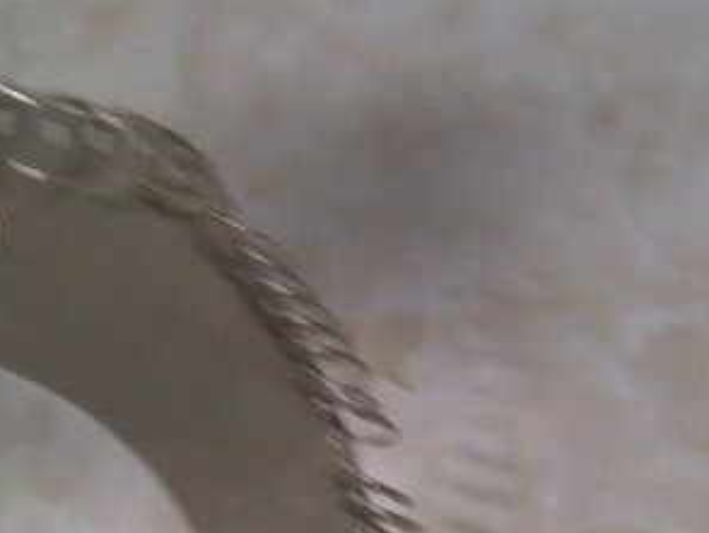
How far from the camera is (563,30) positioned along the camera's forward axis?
1.161 feet

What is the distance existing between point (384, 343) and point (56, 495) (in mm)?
162

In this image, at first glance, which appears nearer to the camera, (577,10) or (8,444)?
(577,10)

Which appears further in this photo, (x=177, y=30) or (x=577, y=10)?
(x=177, y=30)

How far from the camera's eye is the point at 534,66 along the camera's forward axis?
353mm

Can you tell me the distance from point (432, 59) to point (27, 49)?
1.082 feet

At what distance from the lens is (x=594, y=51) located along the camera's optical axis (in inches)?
13.38

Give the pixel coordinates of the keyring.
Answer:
(177, 387)

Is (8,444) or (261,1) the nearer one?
(8,444)

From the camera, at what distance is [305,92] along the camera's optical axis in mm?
427

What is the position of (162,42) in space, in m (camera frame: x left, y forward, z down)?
(0.100, 0.520, -0.117)

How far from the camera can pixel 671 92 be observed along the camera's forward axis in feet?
1.021

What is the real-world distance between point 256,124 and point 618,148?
0.591ft

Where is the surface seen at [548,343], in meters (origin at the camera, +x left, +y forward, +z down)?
(-0.060, 0.290, 0.024)

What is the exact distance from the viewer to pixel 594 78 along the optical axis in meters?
0.334

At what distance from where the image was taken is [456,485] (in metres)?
0.284

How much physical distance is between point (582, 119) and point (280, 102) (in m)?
0.154

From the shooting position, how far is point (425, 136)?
36.8cm
